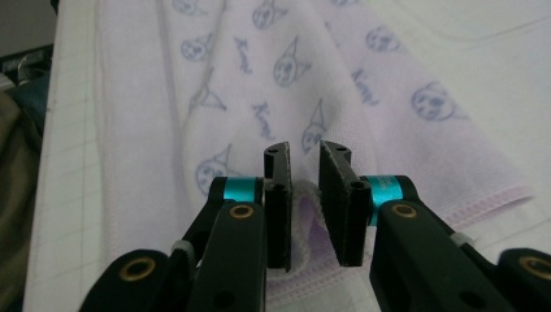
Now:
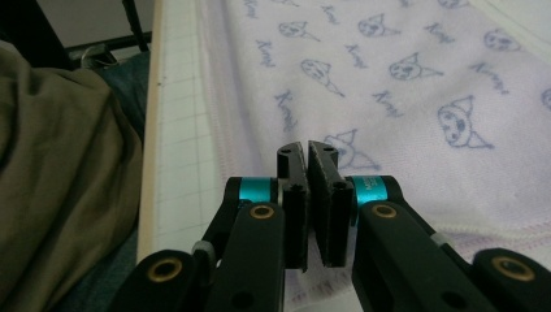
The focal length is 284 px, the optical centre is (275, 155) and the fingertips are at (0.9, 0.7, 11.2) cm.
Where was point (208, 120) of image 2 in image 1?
[97, 147]
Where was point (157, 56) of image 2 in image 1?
[49, 77]
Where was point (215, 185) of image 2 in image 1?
[100, 221]
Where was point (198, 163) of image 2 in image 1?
[83, 197]
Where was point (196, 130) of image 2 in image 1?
[85, 160]
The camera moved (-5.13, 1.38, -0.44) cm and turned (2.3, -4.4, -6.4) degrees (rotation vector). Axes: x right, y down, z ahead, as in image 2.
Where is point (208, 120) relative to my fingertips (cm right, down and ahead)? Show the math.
In image 1: (97, 147)
Lens distortion: small
Without the rotation = (97, 147) rotated by (-2.3, 4.4, 6.4) degrees = (128, 141)
Parallax in x = 128 - 208 = -80 px
Pixels from centre = 128 - 275 = -147 px
Depth = (focal length × move right - pixels from centre × move ahead) / parallax = (284 × (-5.13) - (-147) × (-0.44)) / (-80) = (-1456.92 - 64.68) / (-80) = -1521.6 / (-80) = 19.0 cm
Right of the camera = (x - centre x) × depth / focal length = (208 - 275) × 19.0 / 284 = -4.5 cm
Down from the camera = (y - centre y) × depth / focal length = (120 - 155) × 19.0 / 284 = -2.3 cm
Offset = (right, down, depth) - fingertips = (-4.5, -2.3, 19.0) - (0.9, 0.7, 11.2) = (-5.4, -3.0, 7.8) cm
Between the fingers? no
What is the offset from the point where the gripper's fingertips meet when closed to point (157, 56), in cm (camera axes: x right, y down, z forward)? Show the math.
In image 1: (49, 77)
Lens distortion: small
Without the rotation = (49, 77) rotated by (-2.3, 4.4, 6.4) degrees = (93, 71)
Parallax in x = 93 - 157 = -64 px
Pixels from centre = 93 - 275 = -182 px
Depth = (focal length × move right - pixels from centre × move ahead) / parallax = (284 × (-5.13) - (-182) × (-0.44)) / (-64) = (-1456.92 - 80.08) / (-64) = -1537 / (-64) = 24.0 cm
Right of the camera = (x - centre x) × depth / focal length = (157 - 275) × 24.0 / 284 = -10.0 cm
Down from the camera = (y - centre y) × depth / focal length = (56 - 155) × 24.0 / 284 = -8.4 cm
Offset = (right, down, depth) - fingertips = (-10.0, -8.4, 24.0) - (0.9, 0.7, 11.2) = (-10.9, -9.1, 12.8) cm
Between the fingers? no
